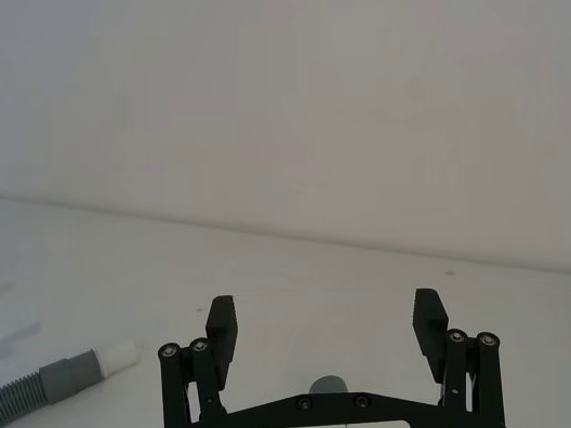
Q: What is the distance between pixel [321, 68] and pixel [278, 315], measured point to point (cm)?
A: 26.2
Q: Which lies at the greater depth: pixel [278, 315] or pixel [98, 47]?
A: pixel [98, 47]
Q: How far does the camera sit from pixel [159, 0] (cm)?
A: 46.6
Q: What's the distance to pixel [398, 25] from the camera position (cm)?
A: 41.7
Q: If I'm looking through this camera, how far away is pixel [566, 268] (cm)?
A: 49.3
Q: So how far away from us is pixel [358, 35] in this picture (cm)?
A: 43.0
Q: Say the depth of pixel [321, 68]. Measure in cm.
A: 45.6
